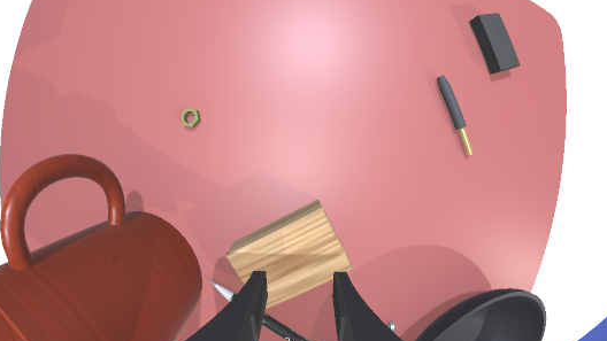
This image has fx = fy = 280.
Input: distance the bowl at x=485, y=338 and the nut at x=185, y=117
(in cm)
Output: Just about 26.8cm.
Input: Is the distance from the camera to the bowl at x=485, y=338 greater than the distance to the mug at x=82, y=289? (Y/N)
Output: Y
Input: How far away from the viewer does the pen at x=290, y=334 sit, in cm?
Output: Looks like 14.9cm.
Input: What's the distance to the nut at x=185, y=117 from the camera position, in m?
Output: That's 0.142m.
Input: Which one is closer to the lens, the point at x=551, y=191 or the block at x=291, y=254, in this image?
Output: The block at x=291, y=254, I think.
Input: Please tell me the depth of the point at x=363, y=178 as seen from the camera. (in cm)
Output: 15.0cm from the camera.
